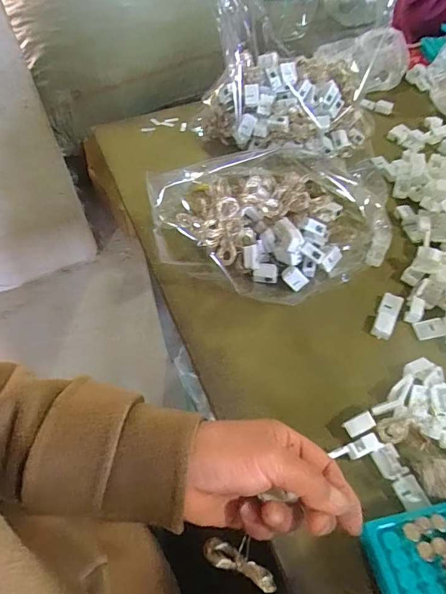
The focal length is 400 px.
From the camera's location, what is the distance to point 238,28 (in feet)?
1.696

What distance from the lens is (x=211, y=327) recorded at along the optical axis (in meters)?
0.436

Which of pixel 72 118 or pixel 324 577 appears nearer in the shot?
pixel 324 577

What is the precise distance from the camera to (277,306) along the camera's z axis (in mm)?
452

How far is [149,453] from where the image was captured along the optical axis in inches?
10.12

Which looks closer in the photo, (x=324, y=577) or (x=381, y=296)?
(x=324, y=577)

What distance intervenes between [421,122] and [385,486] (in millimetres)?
545

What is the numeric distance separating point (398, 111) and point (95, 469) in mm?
682

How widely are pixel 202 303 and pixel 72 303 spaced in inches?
39.12

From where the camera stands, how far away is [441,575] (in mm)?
296

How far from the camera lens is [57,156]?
3.335 ft

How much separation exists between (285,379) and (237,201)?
0.195 meters

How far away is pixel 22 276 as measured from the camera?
4.146 feet

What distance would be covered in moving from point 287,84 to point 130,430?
1.555 ft

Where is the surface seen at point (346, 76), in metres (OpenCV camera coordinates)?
(0.168, -0.301, 0.539)

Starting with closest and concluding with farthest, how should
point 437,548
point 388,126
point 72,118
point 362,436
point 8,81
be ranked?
1. point 437,548
2. point 362,436
3. point 388,126
4. point 8,81
5. point 72,118

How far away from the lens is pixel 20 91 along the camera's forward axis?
33.70 inches

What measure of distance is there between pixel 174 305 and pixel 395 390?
0.235m

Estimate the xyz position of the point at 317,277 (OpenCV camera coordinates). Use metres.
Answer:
(0.106, -0.023, 0.458)

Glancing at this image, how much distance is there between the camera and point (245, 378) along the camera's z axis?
40.0cm

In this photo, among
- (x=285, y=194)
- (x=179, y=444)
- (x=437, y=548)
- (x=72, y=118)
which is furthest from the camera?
(x=72, y=118)

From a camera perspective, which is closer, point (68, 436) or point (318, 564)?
point (68, 436)

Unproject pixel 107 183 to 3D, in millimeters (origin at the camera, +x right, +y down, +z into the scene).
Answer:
(-404, -400, 1376)
